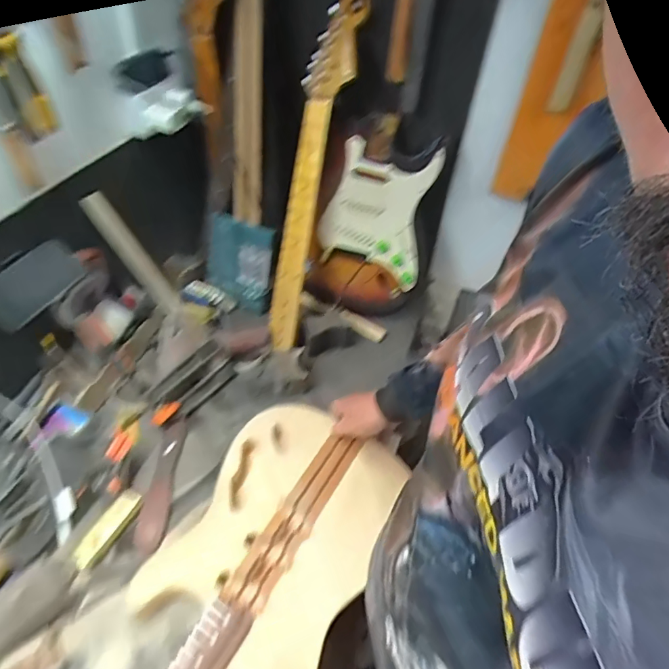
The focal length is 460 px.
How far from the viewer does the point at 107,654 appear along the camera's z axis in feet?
1.938

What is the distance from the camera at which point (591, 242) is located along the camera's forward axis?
0.824 feet

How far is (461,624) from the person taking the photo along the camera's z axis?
29.1cm

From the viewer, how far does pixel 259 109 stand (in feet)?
3.141

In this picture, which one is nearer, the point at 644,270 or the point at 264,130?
the point at 644,270

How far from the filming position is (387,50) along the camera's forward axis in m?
0.860

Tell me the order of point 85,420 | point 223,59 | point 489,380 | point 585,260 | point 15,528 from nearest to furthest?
point 585,260
point 489,380
point 15,528
point 85,420
point 223,59

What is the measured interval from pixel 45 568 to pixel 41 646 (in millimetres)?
94

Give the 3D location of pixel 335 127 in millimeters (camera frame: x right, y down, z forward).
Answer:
(2, -393, 881)

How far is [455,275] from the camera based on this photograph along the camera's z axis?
43.80 inches

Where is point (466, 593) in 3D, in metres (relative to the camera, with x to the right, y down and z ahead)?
(0.084, 0.165, 0.297)

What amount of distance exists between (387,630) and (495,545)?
6.42 inches

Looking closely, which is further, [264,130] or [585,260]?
[264,130]

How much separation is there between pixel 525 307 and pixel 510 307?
0.066 feet

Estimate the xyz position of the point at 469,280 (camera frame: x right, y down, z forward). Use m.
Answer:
(0.327, -0.130, 1.126)

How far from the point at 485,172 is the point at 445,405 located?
2.550 ft

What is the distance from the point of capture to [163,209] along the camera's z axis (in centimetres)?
112.4

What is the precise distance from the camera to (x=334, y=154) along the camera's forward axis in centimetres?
89.7

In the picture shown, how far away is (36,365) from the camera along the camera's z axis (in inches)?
30.33

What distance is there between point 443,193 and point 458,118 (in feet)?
0.475

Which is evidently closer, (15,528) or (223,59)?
(15,528)

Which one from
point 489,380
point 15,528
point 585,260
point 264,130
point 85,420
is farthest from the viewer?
point 264,130

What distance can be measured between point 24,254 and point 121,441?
1.027ft
